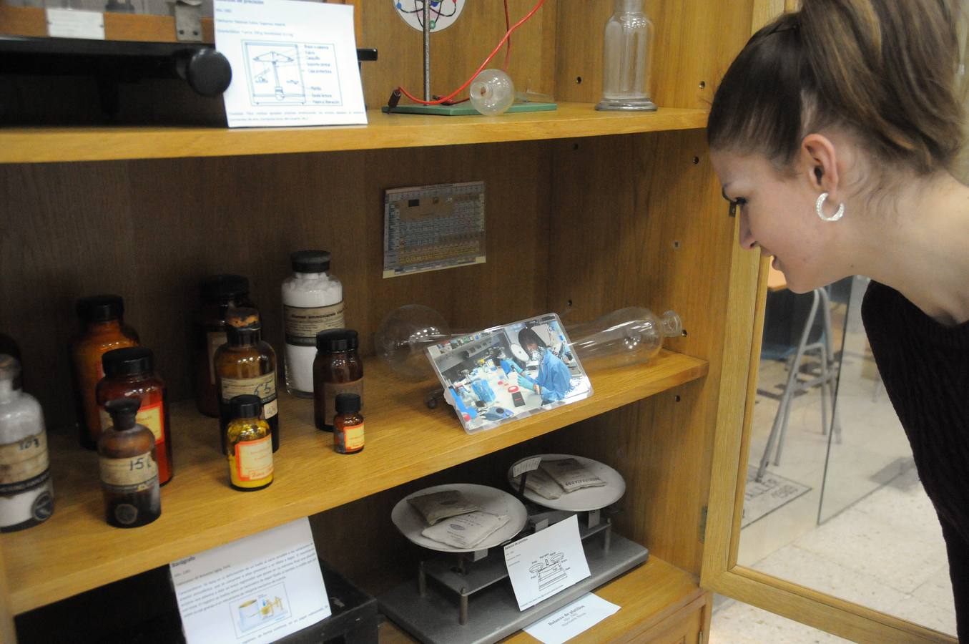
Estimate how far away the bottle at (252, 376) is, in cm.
102.4
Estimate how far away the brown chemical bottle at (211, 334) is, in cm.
113.9
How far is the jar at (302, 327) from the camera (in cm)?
121.5
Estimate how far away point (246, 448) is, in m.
0.93
